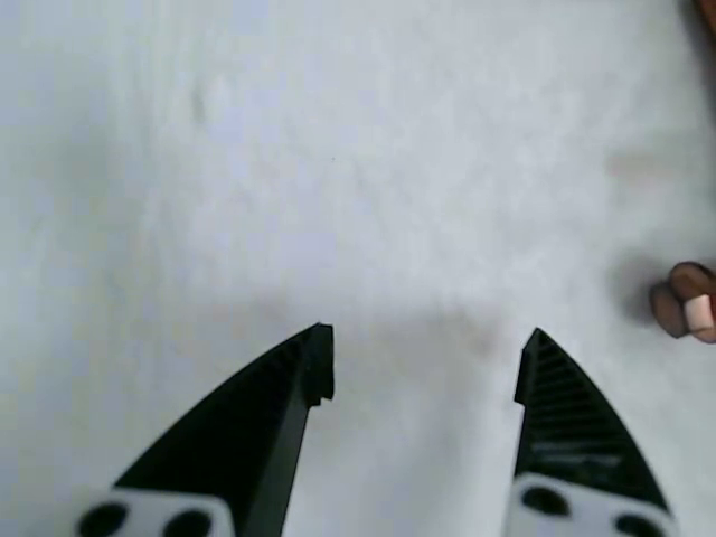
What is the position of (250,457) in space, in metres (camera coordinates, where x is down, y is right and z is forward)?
(0.033, -0.019, 0.088)

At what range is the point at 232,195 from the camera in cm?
15.3

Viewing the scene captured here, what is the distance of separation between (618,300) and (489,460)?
0.176 feet

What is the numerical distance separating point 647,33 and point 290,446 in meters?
0.14

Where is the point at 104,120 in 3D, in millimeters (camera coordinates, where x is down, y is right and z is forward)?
(-47, -81, 163)

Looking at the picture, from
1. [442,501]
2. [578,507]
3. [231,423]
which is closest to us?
[578,507]

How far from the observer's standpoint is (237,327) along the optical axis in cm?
14.8

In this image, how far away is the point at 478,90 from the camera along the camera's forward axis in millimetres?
146

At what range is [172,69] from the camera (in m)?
0.16

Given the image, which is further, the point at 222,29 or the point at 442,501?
the point at 222,29

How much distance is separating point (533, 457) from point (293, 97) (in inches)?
4.68

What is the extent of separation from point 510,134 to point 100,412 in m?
0.14

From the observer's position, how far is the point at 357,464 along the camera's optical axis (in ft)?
0.45

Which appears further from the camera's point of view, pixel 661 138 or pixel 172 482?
pixel 661 138

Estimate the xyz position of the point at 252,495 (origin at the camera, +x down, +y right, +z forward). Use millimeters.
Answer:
(36, -17, 80)

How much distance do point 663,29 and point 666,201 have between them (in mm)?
49

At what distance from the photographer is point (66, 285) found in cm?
15.8

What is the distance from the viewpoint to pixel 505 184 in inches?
5.56

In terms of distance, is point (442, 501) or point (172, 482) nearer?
point (172, 482)

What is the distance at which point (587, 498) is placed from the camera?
7.3 cm

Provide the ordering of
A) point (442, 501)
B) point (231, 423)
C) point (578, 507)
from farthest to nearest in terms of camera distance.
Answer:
point (442, 501) > point (231, 423) > point (578, 507)

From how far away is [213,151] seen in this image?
15.6cm
